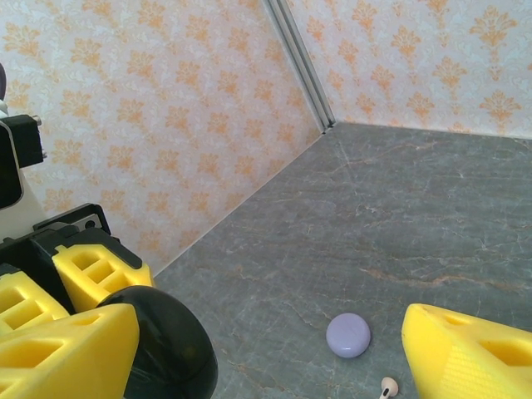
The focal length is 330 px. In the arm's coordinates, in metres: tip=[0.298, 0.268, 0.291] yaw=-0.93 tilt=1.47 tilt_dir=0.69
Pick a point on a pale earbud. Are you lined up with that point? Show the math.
Pale earbud: at (388, 382)
Spot straight below the gripper: below the image
Error right in the image ≈ -0.004 m
Error up in the image ≈ 0.105 m
Image right, in the arm's axes = (cos(yaw), sin(yaw)) = (cos(-0.93), sin(-0.93)) = (0.598, -0.802)
Image up, in the arm's axes = (-sin(yaw), cos(yaw)) = (0.802, 0.598)
Move = error right × image right + error up × image up = -0.004 × (0.598, -0.802) + 0.105 × (0.802, 0.598) = (0.082, 0.066) m
Target = tip + move = (0.298, 0.268) + (0.082, 0.066) = (0.380, 0.334) m
Distance to move = √(0.082² + 0.066²) = 0.105 m
Lined up (within 0.02 m)? 0.105 ≥ 0.02, so no
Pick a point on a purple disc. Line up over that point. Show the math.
Purple disc: at (347, 330)
Spot straight below the gripper: below the image
Error right in the image ≈ -0.029 m
Error up in the image ≈ 0.165 m
Image right, in the arm's axes = (cos(yaw), sin(yaw)) = (cos(-0.93), sin(-0.93)) = (0.598, -0.802)
Image up, in the arm's axes = (-sin(yaw), cos(yaw)) = (0.802, 0.598)
Move = error right × image right + error up × image up = -0.029 × (0.598, -0.802) + 0.165 × (0.802, 0.598) = (0.115, 0.122) m
Target = tip + move = (0.298, 0.268) + (0.115, 0.122) = (0.413, 0.390) m
Distance to move = √(0.115² + 0.122²) = 0.168 m
Lined up before moving (within 0.02 m)? 0.168 ≥ 0.02, so no
